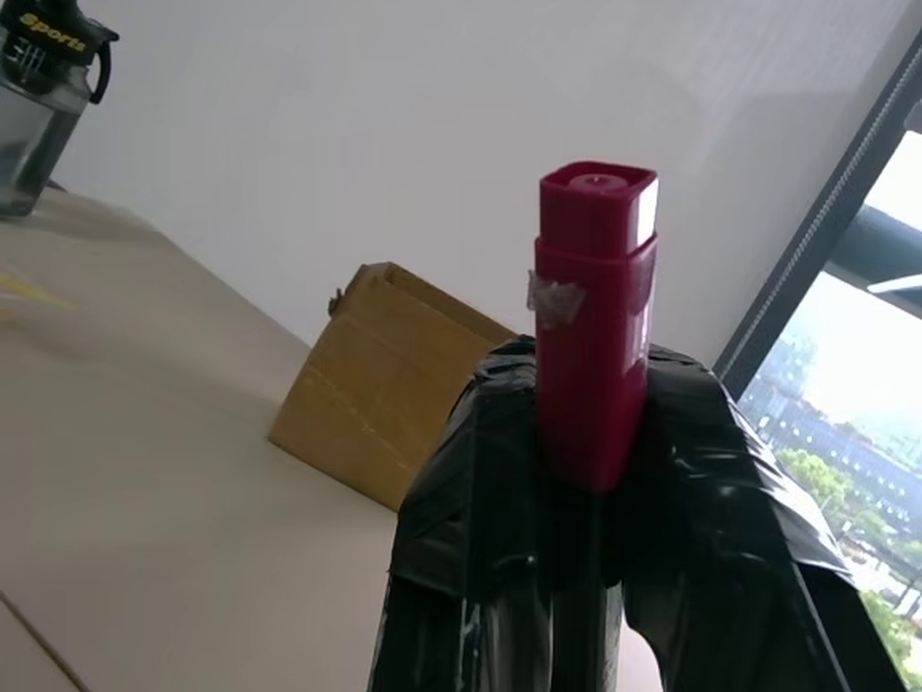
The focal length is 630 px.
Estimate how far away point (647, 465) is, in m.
0.065
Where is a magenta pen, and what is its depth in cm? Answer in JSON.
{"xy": [596, 317], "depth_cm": 5.9}
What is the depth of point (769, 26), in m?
0.744
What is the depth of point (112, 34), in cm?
54.3
